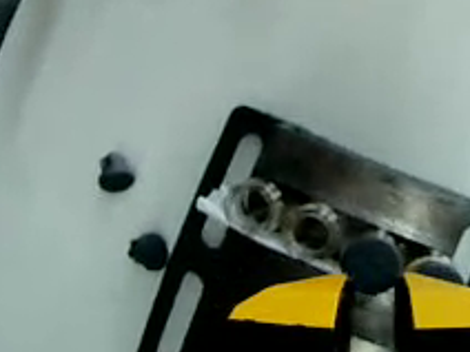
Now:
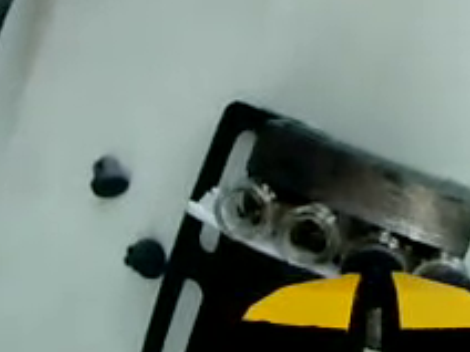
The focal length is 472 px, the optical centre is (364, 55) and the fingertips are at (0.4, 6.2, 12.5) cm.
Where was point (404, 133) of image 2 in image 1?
[401, 140]
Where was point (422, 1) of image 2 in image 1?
[422, 14]
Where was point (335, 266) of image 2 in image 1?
[335, 262]
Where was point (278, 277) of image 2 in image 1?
[276, 273]
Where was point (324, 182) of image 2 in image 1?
[327, 183]
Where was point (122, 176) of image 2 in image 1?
[128, 172]
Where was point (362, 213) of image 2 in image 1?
[361, 213]
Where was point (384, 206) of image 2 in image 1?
[381, 207]
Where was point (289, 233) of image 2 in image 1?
[293, 229]
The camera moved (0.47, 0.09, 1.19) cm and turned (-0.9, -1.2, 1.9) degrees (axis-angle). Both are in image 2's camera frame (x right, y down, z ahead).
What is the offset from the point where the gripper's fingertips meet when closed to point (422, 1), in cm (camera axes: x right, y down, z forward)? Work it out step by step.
Same point in image 1: (422, 14)
Lens distortion: small
With the camera's turn undone = (422, 14) rotated by (0.9, 1.2, -1.9) degrees = (431, 4)
Parallax in x = 431 − 422 = 9 px, too small to triangulate
Estimated depth ≈ 21.0 cm
Right of the camera = (x − centre x) × depth / focal length = (422 − 364) × 21.0 / 472 = 2.6 cm
Down from the camera = (y − centre y) × depth / focal length = (1 − 55) × 21.0 / 472 = -2.4 cm
Offset = (right, down, depth) − fingertips = (2.6, -2.4, 21.0) − (0.4, 6.2, 12.5) = (2.2, -8.6, 8.5) cm
Is that point where the fingertips would close? no
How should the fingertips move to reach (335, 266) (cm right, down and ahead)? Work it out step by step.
Same point in image 1: (335, 262)
Lens distortion: noticeable, but triangulation still works here
With the camera's turn undone = (335, 262) rotated by (0.9, 1.2, -1.9) degrees = (352, 254)
Parallax in x = 352 − 335 = 17 px
Pixels from centre = 352 − 364 = -12 px
Depth = (focal length × move right − pixels from centre × move ahead) / parallax = (472 × 0.47 − (-12) × 1.19) / 17 = (221.84 − (-14.28)) / 17 = 236.12 / 17 = 13.9 cm
Right of the camera ≈ -0.9 cm
Down from the camera ≈ 6.7 cm
Offset = (right, down, depth) − fingertips = (-0.9, 6.7, 13.9) − (0.4, 6.2, 12.5) = (-1.3, 0.5, 1.4) cm
Is that point where the fingertips would close? maybe
